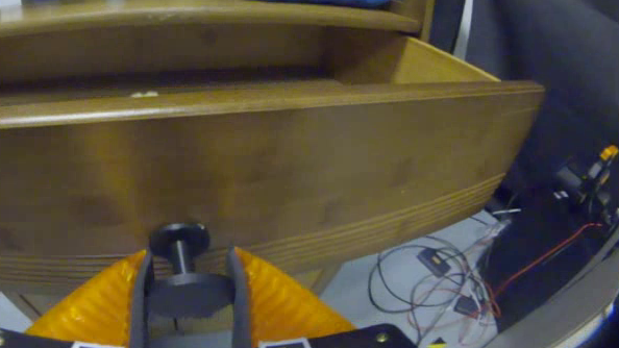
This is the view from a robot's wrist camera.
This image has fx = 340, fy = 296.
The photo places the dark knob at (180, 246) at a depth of 13.3 cm.
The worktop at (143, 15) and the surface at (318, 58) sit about 29.7 cm from each other.
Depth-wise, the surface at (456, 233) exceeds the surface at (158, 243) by 111.9 cm.
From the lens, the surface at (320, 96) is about 13.0 cm away.
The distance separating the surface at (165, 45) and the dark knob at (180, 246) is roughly 33.0 cm.
